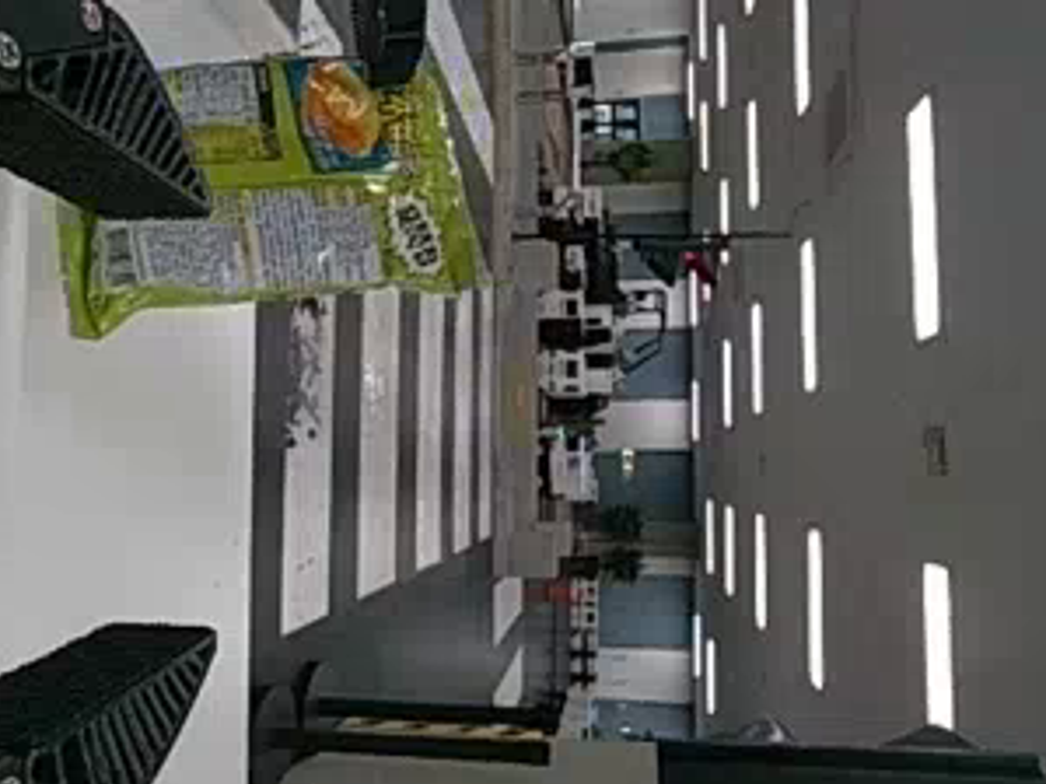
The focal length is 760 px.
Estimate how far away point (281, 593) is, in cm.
250.1
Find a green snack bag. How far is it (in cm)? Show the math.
Position in the image: (323, 155)
Edge pixels: (245, 63), (275, 299)
Span in the image = sqrt((275 - 245)^2 + (299 - 63)^2) = 238 px
Physical span ≈ 13.3 cm
Distance from the camera = focal length * physical span / span in the image = 760 * 13.3 / 238 = 42.5 cm
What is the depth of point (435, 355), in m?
4.58
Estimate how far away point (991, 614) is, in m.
3.26
